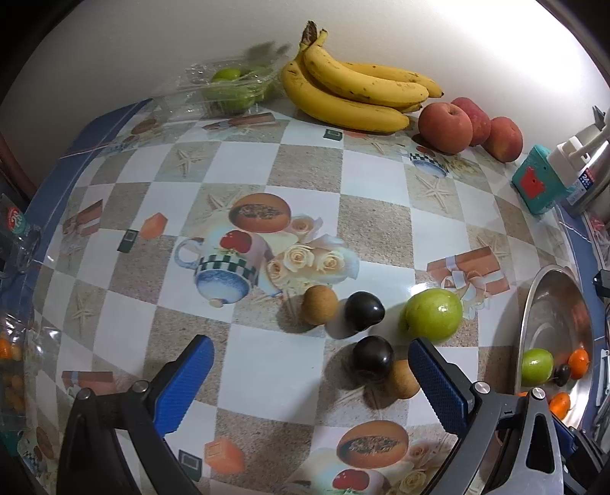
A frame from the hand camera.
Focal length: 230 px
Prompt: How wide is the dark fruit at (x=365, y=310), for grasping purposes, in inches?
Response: 1.0

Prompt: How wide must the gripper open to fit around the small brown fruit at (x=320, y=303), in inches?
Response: 0.8

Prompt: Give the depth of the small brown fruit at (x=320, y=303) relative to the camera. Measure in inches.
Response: 5.6

